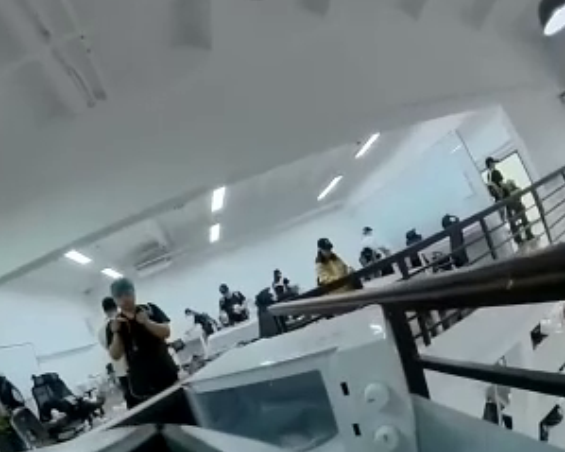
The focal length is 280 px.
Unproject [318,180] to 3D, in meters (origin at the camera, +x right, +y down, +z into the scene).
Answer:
(0.732, -0.910, 6.124)

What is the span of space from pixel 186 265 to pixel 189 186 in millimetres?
3102

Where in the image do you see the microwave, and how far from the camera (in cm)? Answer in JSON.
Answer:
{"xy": [308, 403], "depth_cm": 62.7}

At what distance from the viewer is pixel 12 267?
5.415ft

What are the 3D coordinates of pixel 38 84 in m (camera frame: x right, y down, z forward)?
(-1.867, -1.325, 1.736)

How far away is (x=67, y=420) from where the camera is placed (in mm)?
2366

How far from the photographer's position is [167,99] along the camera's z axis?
241.9 cm

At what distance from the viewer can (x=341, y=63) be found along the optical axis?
312.3 cm

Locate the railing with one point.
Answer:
[545, 271]

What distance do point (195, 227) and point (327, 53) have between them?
349.7 centimetres

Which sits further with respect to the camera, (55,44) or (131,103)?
(131,103)

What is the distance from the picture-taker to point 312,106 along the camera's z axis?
282.2cm

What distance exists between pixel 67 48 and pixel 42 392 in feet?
13.410

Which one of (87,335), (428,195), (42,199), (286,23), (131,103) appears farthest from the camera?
(428,195)

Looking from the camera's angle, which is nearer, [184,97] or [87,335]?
[184,97]

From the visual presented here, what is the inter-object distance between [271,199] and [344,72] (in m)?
2.935

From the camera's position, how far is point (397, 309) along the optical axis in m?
0.809

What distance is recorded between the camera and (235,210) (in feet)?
17.477

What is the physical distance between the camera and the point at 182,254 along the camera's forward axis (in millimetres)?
5046
